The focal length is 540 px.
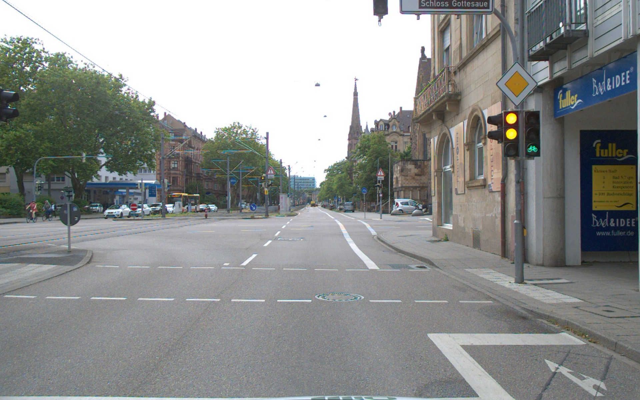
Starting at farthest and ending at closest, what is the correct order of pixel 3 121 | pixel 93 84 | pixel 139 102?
pixel 139 102 → pixel 93 84 → pixel 3 121

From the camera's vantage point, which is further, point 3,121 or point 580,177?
point 580,177

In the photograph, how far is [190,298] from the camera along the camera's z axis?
8.18 metres

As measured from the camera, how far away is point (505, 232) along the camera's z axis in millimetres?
13509

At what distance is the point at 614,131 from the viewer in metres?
12.3

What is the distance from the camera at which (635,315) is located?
675 centimetres

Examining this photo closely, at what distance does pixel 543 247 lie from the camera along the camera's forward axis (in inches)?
484

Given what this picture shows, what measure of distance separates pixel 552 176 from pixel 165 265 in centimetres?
902

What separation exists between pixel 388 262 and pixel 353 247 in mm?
5840

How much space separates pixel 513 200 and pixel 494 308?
6199 millimetres

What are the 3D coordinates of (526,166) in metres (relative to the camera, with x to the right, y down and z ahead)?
(4.79, -0.68, 12.82)

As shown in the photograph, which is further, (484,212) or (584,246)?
(484,212)

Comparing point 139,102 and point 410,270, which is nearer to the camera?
point 410,270

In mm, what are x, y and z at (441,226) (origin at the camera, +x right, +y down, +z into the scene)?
(4431, 1082, 20455)

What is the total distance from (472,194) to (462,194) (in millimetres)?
1087

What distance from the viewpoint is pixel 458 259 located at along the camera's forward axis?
44.1 ft

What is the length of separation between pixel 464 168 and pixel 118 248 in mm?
11173

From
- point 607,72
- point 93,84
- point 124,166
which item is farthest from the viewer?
point 124,166

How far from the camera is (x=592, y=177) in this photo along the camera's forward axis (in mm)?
12340

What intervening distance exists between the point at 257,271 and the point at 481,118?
27.0ft

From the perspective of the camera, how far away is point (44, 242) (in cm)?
1933

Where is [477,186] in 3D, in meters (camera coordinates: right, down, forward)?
(4.52, -0.29, 16.00)

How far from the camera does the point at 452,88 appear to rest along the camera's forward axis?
57.4ft
